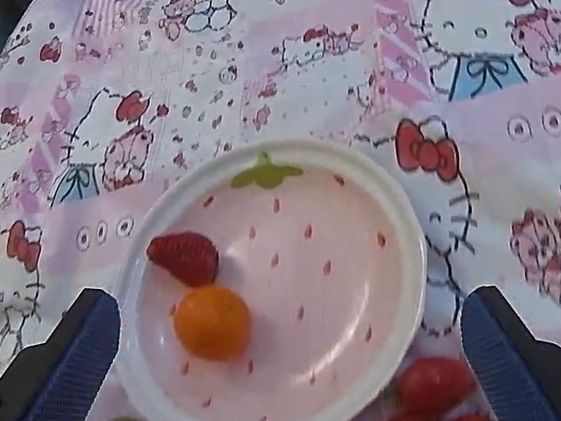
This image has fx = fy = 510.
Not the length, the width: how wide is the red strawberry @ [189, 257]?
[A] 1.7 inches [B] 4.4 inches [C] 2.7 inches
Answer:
A
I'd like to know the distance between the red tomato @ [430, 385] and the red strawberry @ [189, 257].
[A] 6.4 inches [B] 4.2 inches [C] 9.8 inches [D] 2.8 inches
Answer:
A
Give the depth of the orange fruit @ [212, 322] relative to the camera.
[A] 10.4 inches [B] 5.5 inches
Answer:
A
